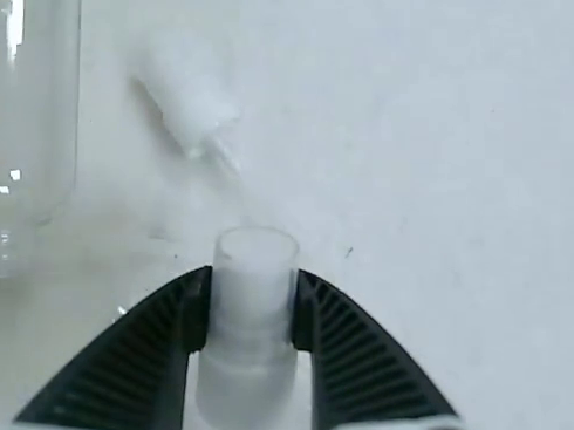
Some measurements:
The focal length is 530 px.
Query: Is the camera more than 0.2 meters away from pixel (282,353)? Reply YES or NO.
Result: NO
Query: Is the camera more than 0.37 meters away from pixel (499,300)? Reply YES or NO.
Result: NO
Query: Is the camera more than 0.084 meters away from pixel (34,130)? Reply YES or NO.
Result: YES
Query: Is the camera more than 0.31 meters away from pixel (203,299)? Reply YES or NO.
Result: NO
